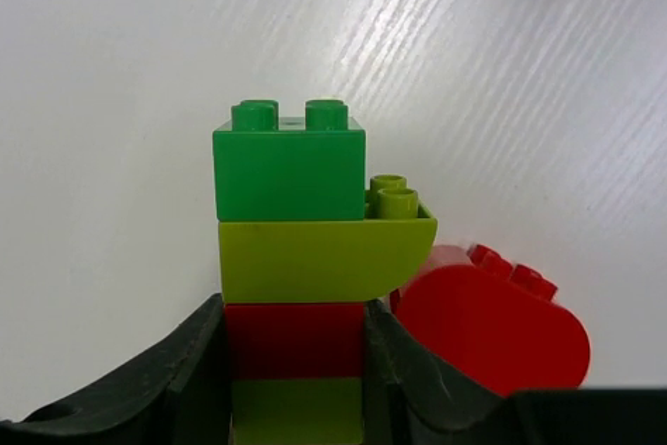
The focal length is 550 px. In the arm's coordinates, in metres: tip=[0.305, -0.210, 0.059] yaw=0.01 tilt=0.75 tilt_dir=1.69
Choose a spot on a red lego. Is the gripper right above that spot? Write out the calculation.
Red lego: pixel (279, 340)
Spot straight below the gripper: (298, 309)
Offset right in the image ≈ -0.002 m
Offset up in the image ≈ -0.001 m
Image right, in the arm's axes = (cos(yaw), sin(yaw)) = (cos(0.01), sin(0.01)) = (1.000, 0.010)
Image up, in the arm's axes = (-sin(yaw), cos(yaw)) = (-0.010, 1.000)
Move = offset right × image right + offset up × image up = -0.002 × (1.000, 0.010) + (-0.001) × (-0.010, 1.000) = (-0.002, -0.001) m
New position = tip + move = (0.305, -0.210) + (-0.002, -0.001) = (0.303, -0.211) m
Distance to move = √((-0.002)² + (-0.001)²) = 0.002 m
Lined up (within 0.02 m)? 0.002 < 0.02, so yes
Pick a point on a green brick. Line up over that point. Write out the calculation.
Green brick: pixel (279, 413)
Spot straight below the gripper: (298, 309)
Offset right in the image ≈ -0.002 m
Offset up in the image ≈ -0.021 m
Image right, in the arm's axes = (cos(yaw), sin(yaw)) = (cos(0.01), sin(0.01)) = (1.000, 0.010)
Image up, in the arm's axes = (-sin(yaw), cos(yaw)) = (-0.010, 1.000)
Move = offset right × image right + offset up × image up = -0.002 × (1.000, 0.010) + (-0.021) × (-0.010, 1.000) = (-0.002, -0.021) m
New position = tip + move = (0.305, -0.210) + (-0.002, -0.021) = (0.303, -0.231) m
Distance to move = √((-0.002)² + (-0.021)²) = 0.021 m
Already lined up (within 0.02 m)? 0.021 ≥ 0.02, so no
